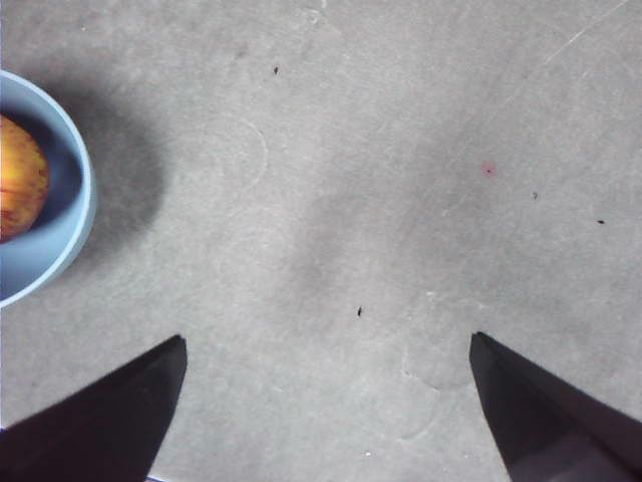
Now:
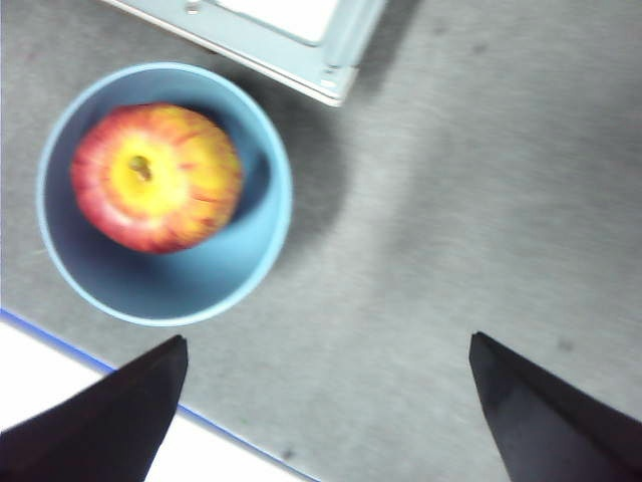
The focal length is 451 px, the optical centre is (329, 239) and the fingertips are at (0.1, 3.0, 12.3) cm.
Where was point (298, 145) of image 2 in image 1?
[113, 149]
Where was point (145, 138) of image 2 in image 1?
out of view
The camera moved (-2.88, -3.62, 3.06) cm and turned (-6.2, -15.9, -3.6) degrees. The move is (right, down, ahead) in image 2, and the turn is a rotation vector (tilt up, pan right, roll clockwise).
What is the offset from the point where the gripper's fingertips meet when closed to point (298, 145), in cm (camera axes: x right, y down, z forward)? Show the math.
Match in image 1: (113, 149)
Lens distortion: small
Without the rotation = (113, 149) rotated by (6.2, 15.9, 3.6) degrees = (255, 98)
Parallax in y = 98 - 145 = -47 px
Pixels from centre = 98 - 239 = -141 px
Depth = (focal length * move down - pixels from centre * move ahead) / parallax = (451 * (-3.62) - (-141) * 3.06) / (-47) = (-1632.62 - (-431.46)) / (-47) = -1201.16 / (-47) = 25.6 cm
Right of the camera = (x - centre x) * depth / focal length = (298 - 329) * 25.6 / 451 = -1.8 cm
Down from the camera = (y - centre y) * depth / focal length = (145 - 239) * 25.6 / 451 = -5.3 cm
From the fingertips = (right, down, depth) - fingertips = (-1.8, -5.3, 25.6) - (0.1, 3.0, 12.3) = (-1.9, -8.3, 13.3) cm
Between the fingers? no
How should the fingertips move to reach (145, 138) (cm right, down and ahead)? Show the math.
Match in image 1: out of view, so can't triangulate
Depth ≈ 19.8 cm
Right of the camera = (x - centre x) * depth / focal length = (145 - 329) * 19.8 / 451 = -8.1 cm
Down from the camera = (y - centre y) * depth / focal length = (138 - 239) * 19.8 / 451 = -4.4 cm
From the fingertips = (right, down, depth) - fingertips = (-8.1, -4.4, 19.8) - (0.1, 3.0, 12.3) = (-8.2, -7.4, 7.5) cm
Between the fingers? no
